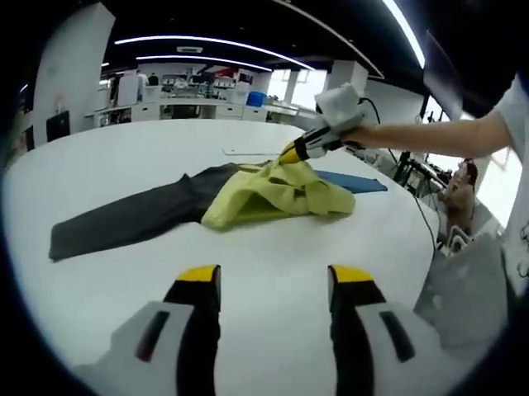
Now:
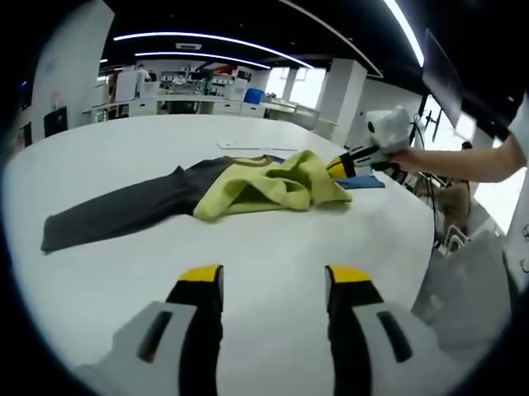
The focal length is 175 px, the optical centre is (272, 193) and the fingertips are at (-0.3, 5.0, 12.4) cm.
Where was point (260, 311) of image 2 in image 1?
[265, 316]
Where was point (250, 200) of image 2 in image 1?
[256, 207]
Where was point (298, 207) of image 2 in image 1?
[303, 214]
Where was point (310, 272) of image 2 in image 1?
[314, 278]
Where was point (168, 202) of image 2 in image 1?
[176, 210]
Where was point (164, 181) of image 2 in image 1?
[172, 188]
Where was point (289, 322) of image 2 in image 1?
[293, 326]
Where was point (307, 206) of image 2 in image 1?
[311, 213]
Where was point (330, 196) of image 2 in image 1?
[333, 203]
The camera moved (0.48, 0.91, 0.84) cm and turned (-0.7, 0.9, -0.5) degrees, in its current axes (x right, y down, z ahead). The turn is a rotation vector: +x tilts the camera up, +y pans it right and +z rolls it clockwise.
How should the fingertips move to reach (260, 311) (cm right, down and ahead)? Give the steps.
In image 1: (265, 316)
Lens distortion: too large to triangulate
Depth ≈ 14.6 cm
Right of the camera ≈ -1.2 cm
Down from the camera ≈ 11.9 cm
From the fingertips = (right, down, depth) − fingertips = (-1.2, 11.9, 14.6) − (-0.3, 5.0, 12.4) = (-0.9, 6.9, 2.2) cm
If I closed now, would that point be between the fingertips? no
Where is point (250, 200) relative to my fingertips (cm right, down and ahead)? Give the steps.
In image 1: (256, 207)
Lens distortion: small
With the camera's turn undone = (256, 207) rotated by (0.7, -0.9, 0.5) degrees = (253, 205)
Disparity in y = 205 − 200 = 5 px, too small to triangulate
Depth ≈ 29.0 cm
Right of the camera ≈ -3.8 cm
Down from the camera ≈ 1.2 cm
From the fingertips = (right, down, depth) − fingertips = (-3.8, 1.2, 29.0) − (-0.3, 5.0, 12.4) = (-3.5, -3.8, 16.6) cm
If I closed now, would that point be between the fingertips? no
